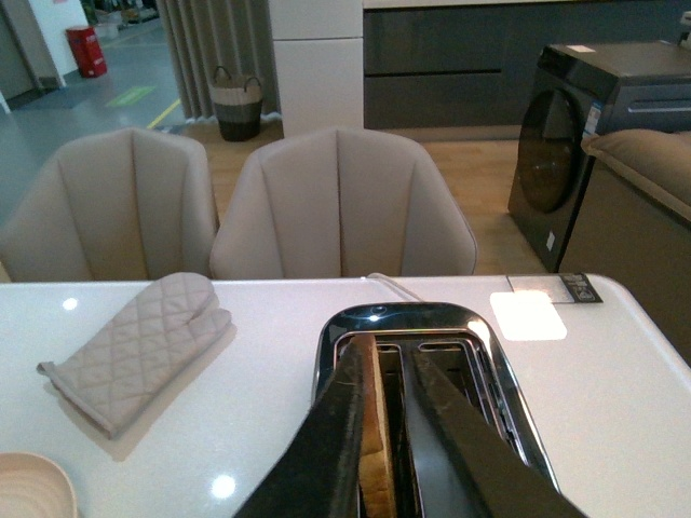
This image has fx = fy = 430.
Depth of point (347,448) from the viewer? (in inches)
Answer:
2.7 inches
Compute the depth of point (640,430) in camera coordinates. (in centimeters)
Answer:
49.6 centimeters
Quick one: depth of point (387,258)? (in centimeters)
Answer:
89.1 centimeters
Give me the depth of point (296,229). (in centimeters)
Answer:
85.8 centimeters
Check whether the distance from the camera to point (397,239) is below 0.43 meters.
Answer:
no
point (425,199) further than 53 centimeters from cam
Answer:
yes
